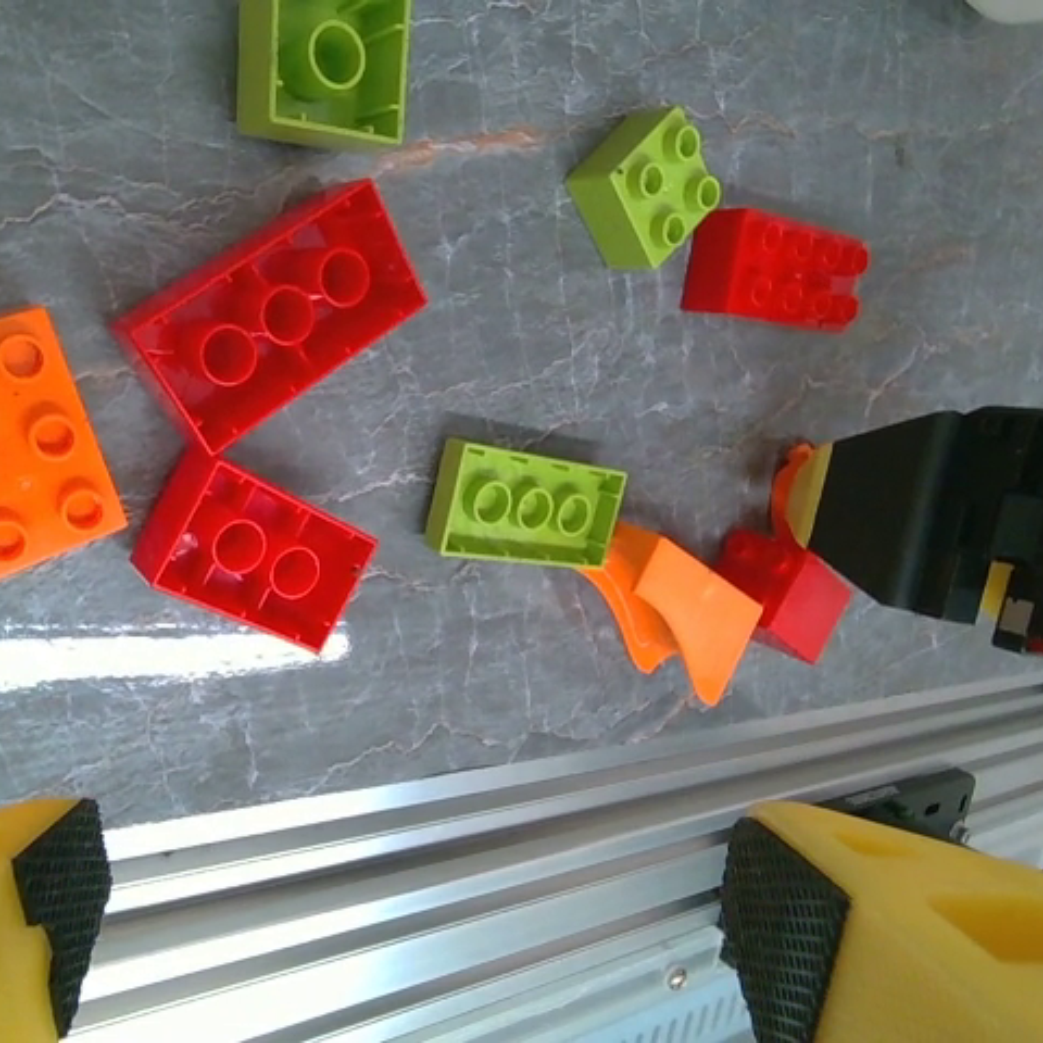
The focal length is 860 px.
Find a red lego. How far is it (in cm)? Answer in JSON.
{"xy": [248, 331], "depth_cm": 18.7}
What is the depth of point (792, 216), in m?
0.29
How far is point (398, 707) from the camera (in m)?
0.26
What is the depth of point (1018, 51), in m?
0.34
